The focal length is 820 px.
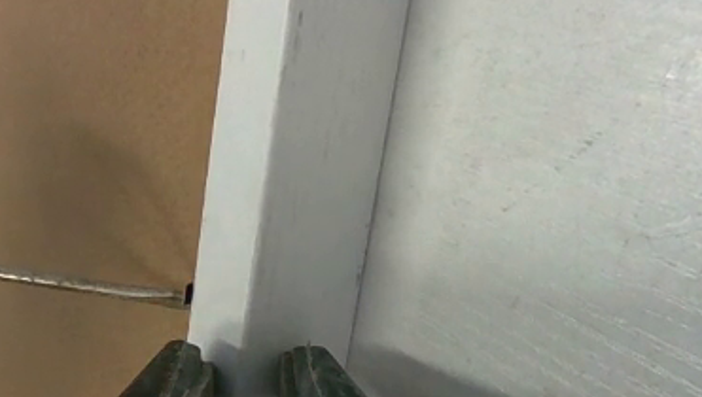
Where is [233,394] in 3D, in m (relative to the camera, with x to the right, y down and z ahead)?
(-0.021, 0.035, 0.143)

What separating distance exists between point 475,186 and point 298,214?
1.17 inches

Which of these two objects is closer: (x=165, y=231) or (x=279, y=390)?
(x=279, y=390)

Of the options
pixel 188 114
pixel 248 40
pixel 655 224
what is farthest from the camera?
pixel 188 114

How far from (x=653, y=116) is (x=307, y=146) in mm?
53

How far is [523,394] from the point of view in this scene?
5.00 inches

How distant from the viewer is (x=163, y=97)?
0.178 m

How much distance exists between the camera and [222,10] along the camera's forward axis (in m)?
0.159

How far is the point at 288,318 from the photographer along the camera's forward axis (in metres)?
0.144

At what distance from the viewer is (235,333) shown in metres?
0.142

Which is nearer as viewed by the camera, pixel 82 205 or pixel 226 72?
pixel 226 72

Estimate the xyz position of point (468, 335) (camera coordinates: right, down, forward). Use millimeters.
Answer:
(19, 22, 135)

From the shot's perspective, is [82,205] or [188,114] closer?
[188,114]

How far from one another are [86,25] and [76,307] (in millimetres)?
76

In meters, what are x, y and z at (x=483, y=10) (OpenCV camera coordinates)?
(0.020, -0.029, 0.134)

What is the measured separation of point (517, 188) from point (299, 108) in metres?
0.037

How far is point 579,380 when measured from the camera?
0.394 feet

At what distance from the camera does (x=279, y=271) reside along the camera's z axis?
0.463 ft

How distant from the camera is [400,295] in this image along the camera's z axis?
147 mm

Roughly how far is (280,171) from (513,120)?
0.038m

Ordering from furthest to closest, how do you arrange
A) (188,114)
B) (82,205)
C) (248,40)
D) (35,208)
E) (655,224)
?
(35,208)
(82,205)
(188,114)
(248,40)
(655,224)

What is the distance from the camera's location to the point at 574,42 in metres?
0.122

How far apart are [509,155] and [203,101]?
66 mm
